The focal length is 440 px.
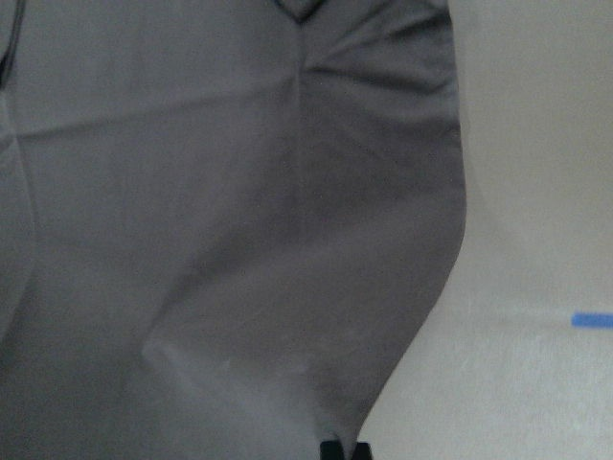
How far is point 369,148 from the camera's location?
0.299 m

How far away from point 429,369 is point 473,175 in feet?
0.446

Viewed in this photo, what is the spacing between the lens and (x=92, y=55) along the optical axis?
366 mm

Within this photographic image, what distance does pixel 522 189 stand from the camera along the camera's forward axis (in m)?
0.286

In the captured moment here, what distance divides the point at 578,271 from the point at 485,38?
0.157m

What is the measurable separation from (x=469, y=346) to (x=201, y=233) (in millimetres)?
208

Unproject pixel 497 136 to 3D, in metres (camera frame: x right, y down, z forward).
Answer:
(0.122, -0.059, 0.285)

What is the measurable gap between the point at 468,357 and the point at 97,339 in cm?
28.8

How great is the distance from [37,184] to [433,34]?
0.350 m

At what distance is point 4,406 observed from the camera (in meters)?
0.380

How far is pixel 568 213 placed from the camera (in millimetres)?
278

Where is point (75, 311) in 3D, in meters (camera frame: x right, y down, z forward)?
(-0.195, 0.070, 0.371)

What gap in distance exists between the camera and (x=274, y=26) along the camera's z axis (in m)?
0.308

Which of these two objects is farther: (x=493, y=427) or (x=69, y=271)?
(x=69, y=271)

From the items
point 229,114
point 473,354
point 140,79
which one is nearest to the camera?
point 473,354

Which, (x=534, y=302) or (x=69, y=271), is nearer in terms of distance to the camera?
(x=534, y=302)

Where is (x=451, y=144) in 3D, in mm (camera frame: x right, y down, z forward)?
(94, -55, 290)

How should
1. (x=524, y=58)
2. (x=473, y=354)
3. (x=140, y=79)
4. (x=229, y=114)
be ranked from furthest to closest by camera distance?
(x=140, y=79) → (x=229, y=114) → (x=473, y=354) → (x=524, y=58)

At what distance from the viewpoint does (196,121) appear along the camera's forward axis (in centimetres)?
33.7

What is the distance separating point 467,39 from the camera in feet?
0.912

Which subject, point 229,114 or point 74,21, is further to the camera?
point 74,21

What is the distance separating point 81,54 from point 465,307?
363mm

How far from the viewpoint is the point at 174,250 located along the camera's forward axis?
34.7 cm
